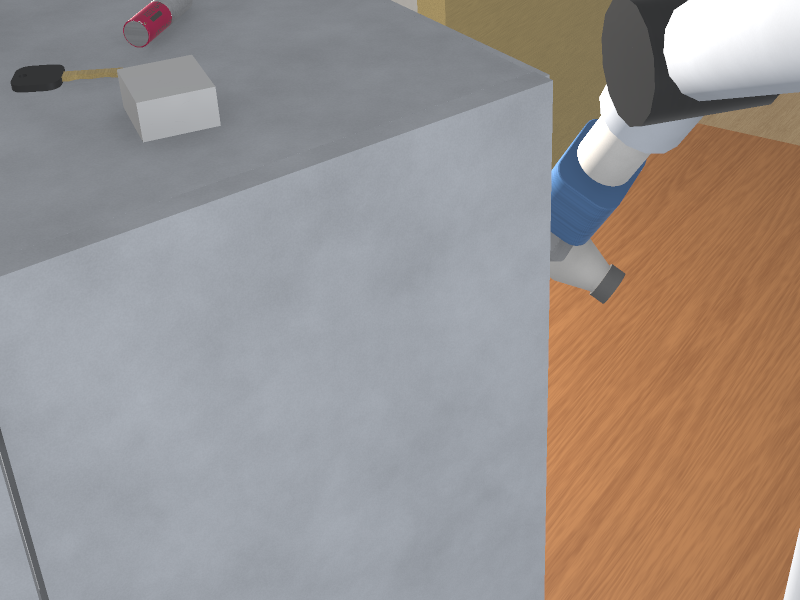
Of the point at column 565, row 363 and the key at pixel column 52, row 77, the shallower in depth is the key at pixel column 52, row 77.
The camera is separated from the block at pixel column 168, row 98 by 53.3 centimeters.
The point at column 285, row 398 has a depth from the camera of 55.9 centimeters.
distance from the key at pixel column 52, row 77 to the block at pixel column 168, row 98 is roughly 8.9 centimeters
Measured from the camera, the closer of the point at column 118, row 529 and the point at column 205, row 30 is the point at column 118, row 529.
